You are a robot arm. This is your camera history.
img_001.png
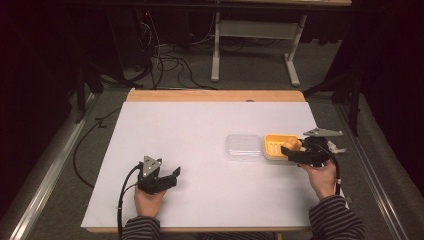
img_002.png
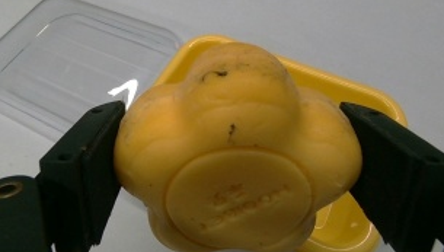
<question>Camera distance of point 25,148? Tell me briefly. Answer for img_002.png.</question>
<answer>Looks like 198 millimetres.</answer>
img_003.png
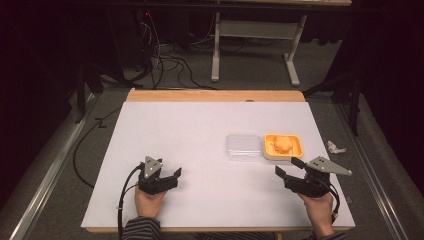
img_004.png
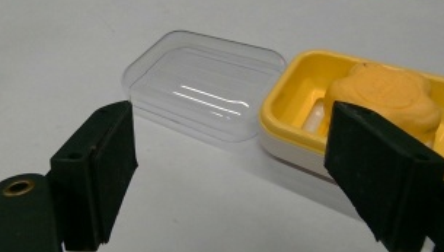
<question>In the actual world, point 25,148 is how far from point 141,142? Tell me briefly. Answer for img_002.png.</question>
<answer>Around 167 millimetres, point to point.</answer>
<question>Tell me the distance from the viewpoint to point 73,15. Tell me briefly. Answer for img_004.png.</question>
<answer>It's 402 millimetres away.</answer>
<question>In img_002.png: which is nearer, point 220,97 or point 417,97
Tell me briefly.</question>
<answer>The closer one is point 220,97.</answer>
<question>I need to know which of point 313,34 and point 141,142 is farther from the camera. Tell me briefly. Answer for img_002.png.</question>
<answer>The farther one is point 313,34.</answer>
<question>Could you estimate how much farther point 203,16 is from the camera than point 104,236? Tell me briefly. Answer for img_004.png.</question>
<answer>294 millimetres farther.</answer>
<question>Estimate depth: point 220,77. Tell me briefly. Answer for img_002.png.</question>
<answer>It's roughly 66 millimetres from the lens.</answer>
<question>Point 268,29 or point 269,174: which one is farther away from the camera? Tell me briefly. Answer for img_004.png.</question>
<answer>Point 268,29 is the more distant one.</answer>
